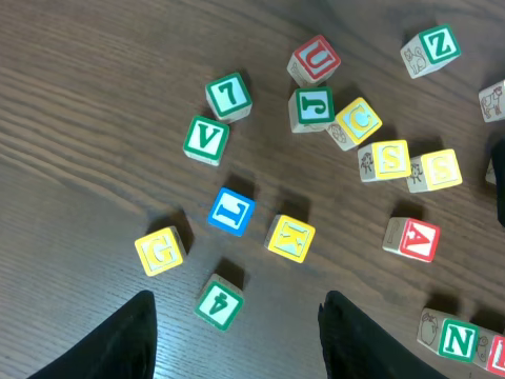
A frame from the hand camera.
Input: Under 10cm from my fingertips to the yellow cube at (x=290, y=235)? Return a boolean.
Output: false
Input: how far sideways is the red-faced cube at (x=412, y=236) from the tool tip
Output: 14.2cm to the right
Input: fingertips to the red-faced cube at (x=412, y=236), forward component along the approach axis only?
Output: 15.8cm
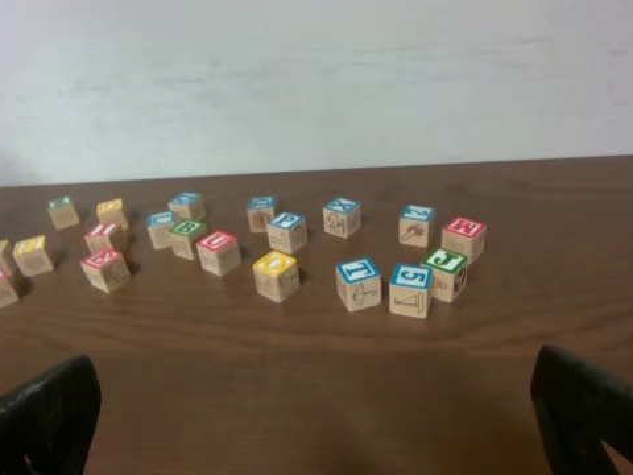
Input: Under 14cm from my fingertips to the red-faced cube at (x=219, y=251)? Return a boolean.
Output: false
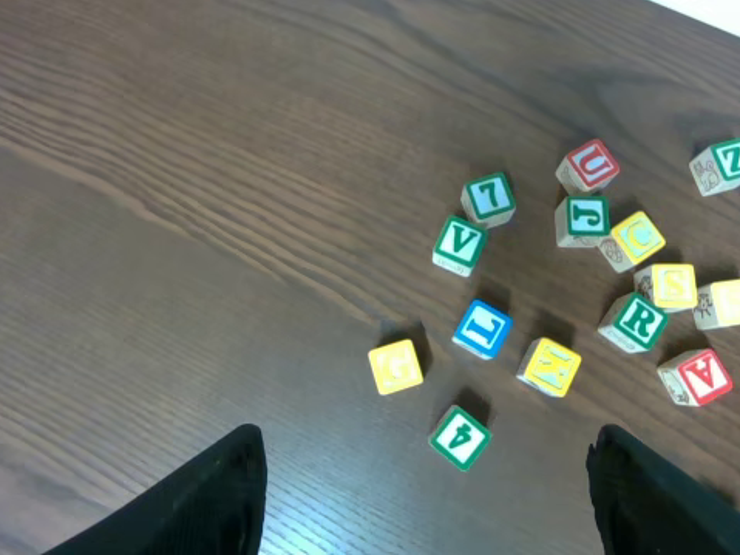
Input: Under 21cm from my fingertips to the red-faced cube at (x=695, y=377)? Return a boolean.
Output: false
